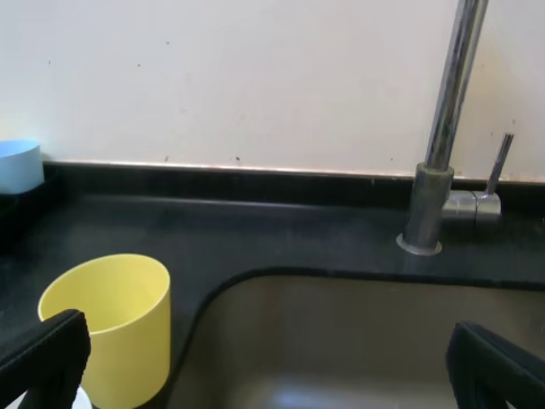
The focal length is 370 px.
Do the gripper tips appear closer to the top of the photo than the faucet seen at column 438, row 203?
No.
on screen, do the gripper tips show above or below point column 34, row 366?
The gripper tips appear above point column 34, row 366 in the image.
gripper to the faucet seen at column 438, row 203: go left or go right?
Right for the faucet seen at column 438, row 203.
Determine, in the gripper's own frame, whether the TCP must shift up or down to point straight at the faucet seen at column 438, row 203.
In the gripper frame, the vertical direction toward the faucet seen at column 438, row 203 is down.
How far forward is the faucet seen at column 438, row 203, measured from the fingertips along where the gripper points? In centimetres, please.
Roughly 27.3 centimetres ahead of the tips.
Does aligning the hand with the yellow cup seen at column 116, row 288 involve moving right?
No.
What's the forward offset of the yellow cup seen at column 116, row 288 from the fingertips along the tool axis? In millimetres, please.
130 millimetres forward.
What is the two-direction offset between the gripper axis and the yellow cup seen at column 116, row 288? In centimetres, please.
It's 11.3 centimetres left and 10.2 centimetres down in the gripper's frame.
